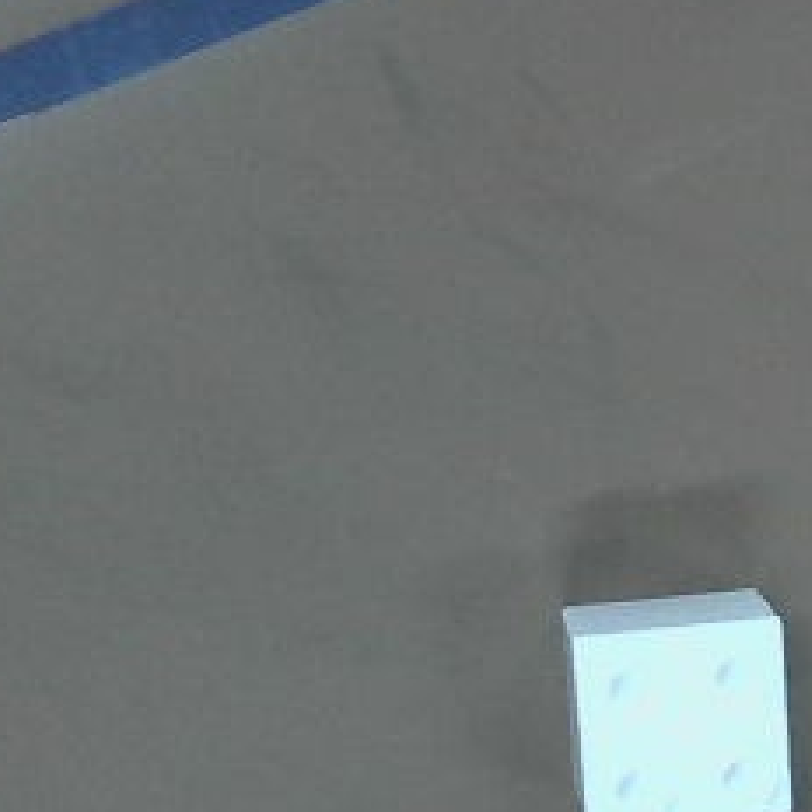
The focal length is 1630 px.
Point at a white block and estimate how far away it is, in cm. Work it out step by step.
Location: (680, 677)
Endpoints: (577, 722), (786, 702)
Span in the image = sqrt((786 - 577)^2 + (722 - 702)^2) = 210 px
Actual span: about 3.1 cm
Depth = focal length * actual span / span in the image = 1630 * 3.1 / 210 = 24.1 cm
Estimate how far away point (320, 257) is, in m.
0.25
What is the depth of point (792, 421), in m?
0.26
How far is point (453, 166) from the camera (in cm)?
24.5
